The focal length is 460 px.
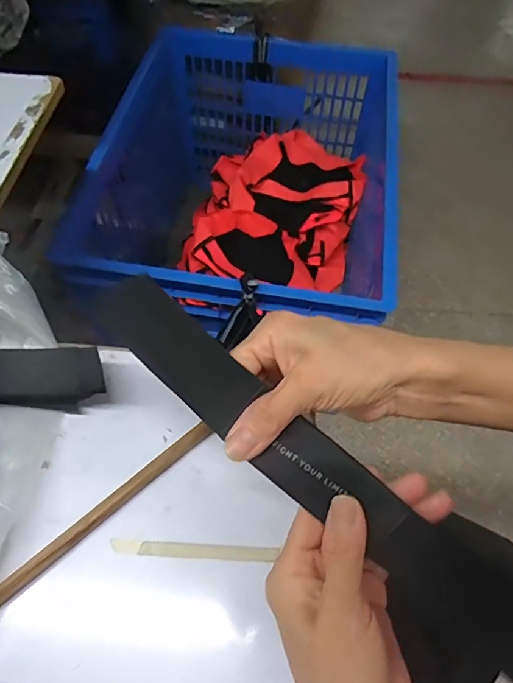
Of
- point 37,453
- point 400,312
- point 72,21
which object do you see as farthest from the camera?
point 72,21

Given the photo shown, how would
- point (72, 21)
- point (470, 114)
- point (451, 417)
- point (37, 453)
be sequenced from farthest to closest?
1. point (470, 114)
2. point (72, 21)
3. point (37, 453)
4. point (451, 417)

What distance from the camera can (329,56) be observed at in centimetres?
115.2

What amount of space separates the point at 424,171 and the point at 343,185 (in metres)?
0.51

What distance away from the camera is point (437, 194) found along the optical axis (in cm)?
150.3

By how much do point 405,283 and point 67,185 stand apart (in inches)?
44.32

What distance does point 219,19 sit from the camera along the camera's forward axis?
120.9 centimetres

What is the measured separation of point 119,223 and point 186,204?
1.291ft

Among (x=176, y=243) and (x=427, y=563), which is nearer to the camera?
(x=427, y=563)

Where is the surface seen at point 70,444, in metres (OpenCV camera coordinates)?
(-0.150, 0.083, 0.374)

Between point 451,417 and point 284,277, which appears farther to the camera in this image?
point 284,277

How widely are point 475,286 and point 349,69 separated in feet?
2.50

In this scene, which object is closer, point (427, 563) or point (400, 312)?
point (427, 563)

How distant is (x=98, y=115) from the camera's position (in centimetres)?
177.5

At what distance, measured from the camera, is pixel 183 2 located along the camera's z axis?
1162 millimetres

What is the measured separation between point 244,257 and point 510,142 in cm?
110.0

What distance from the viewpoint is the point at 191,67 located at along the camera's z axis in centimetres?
123.6

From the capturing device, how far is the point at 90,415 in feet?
1.27

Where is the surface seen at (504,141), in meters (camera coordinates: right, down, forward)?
(0.866, -0.700, 1.617)

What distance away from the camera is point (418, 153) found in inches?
67.04

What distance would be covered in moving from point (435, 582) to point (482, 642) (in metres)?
0.05

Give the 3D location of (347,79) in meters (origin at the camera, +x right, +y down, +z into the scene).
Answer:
(0.241, -0.693, 1.221)

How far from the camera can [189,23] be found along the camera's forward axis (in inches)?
47.48
